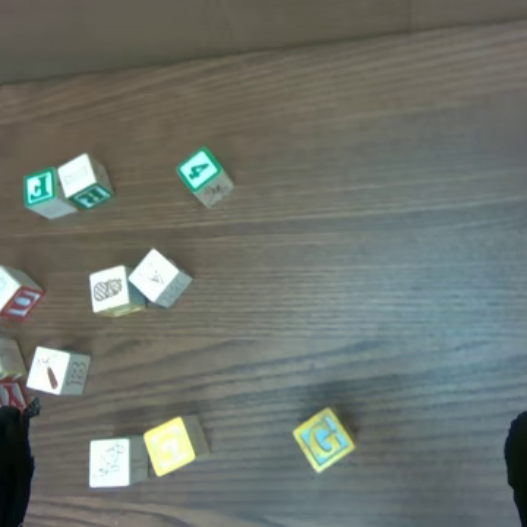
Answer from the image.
Q1. is the yellow-faced cube at <324, 439> left or right of the pale wooden cube at <161, 283> in this picture?
A1. right

Q2. The yellow-faced cube at <324, 439> won't move. To reach it, does the pale wooden cube at <161, 283> go up or down in the image?
A2. down

Q3. For grasp planning: is the width of the yellow-faced cube at <324, 439> more than 6 centimetres?
A3. no

Q4. Based on the image, is the pale wooden cube at <161, 283> more than 5 centimetres across?
A4. no

